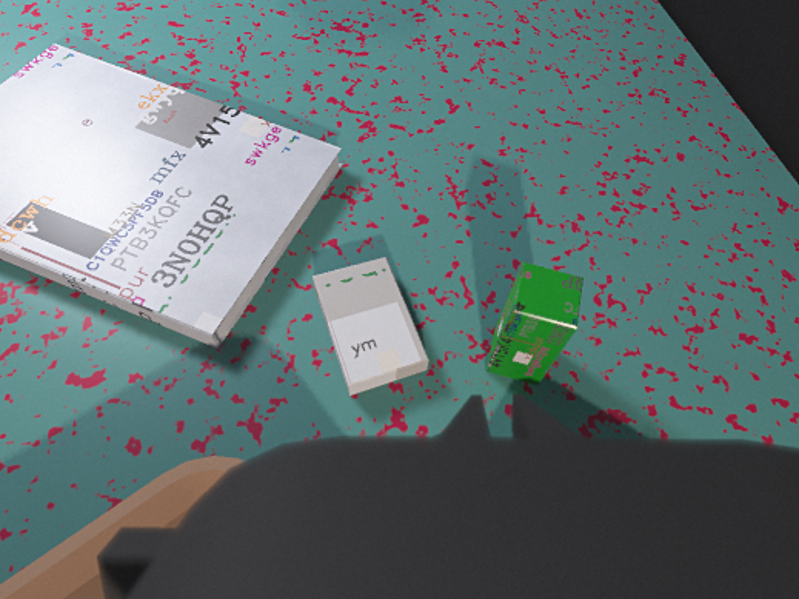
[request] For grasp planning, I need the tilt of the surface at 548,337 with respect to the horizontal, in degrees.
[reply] 90
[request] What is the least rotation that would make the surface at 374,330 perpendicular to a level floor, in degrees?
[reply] 90
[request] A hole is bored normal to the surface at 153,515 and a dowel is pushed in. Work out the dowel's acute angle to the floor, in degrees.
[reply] 0
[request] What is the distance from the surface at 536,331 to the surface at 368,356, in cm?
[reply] 9.2
